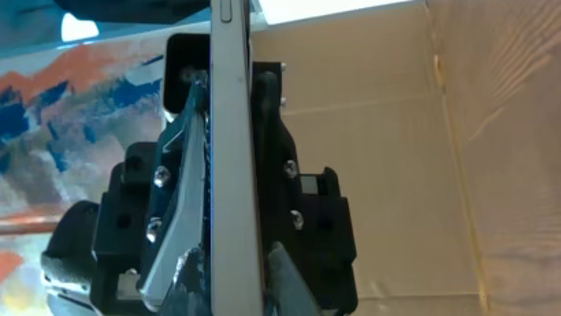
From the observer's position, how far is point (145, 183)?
6.67 inches

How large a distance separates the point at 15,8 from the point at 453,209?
116.1 cm

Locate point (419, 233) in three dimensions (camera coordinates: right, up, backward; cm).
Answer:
(25.8, -14.0, -89.2)

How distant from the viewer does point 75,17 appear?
1.11 m

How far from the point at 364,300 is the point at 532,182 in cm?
43.0

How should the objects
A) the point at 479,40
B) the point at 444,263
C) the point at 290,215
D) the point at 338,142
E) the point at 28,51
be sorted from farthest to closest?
the point at 28,51 > the point at 338,142 > the point at 444,263 > the point at 479,40 > the point at 290,215

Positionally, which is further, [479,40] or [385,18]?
[385,18]

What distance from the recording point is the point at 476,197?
0.81m

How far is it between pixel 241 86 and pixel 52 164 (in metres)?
1.18

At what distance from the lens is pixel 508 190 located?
64.9 cm

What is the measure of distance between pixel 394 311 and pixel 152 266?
0.82 m

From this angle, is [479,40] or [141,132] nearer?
[479,40]

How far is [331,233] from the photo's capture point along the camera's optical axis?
0.19 meters

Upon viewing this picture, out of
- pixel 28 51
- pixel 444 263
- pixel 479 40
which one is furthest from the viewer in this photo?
pixel 28 51

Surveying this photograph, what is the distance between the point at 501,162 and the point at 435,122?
27.5 cm

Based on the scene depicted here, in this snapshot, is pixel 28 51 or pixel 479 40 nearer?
pixel 479 40

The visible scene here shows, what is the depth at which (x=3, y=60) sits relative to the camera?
1.19 metres

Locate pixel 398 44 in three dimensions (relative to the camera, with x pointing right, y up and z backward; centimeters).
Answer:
(24.6, 24.1, -95.7)

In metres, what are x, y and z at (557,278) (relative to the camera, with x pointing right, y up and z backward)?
(0.303, -0.131, -0.544)

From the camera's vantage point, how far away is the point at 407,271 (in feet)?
2.91

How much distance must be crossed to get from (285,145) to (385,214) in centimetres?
77.9

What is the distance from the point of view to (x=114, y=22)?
112.8cm

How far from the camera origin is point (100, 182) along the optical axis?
1080 millimetres
